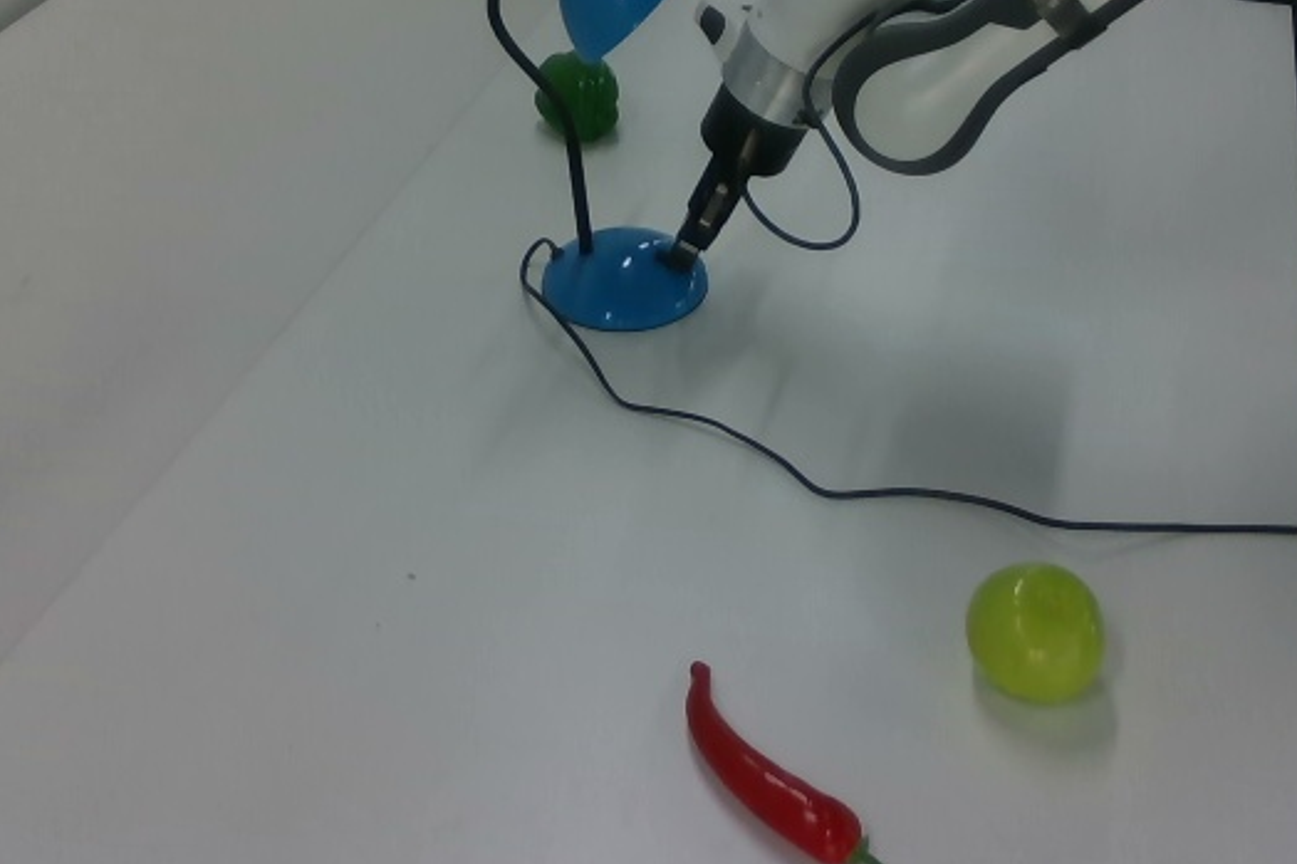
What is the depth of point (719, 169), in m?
1.134
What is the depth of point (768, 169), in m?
1.130
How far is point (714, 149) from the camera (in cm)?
112.9
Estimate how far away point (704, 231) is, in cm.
114.2
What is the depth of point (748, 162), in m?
1.122
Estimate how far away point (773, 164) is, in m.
1.127
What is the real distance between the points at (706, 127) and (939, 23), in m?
0.239
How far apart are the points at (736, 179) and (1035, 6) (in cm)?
29.1
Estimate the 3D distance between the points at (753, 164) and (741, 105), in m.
0.045
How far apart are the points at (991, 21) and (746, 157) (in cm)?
24.8
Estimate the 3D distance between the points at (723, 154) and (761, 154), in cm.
2.8
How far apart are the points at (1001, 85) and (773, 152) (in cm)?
22.0
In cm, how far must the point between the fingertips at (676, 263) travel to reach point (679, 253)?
2.4
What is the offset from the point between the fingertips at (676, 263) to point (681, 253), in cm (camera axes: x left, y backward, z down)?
-0.3, 2.4, -0.7
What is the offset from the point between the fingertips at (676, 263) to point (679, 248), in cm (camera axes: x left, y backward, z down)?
-0.1, 2.6, -1.1
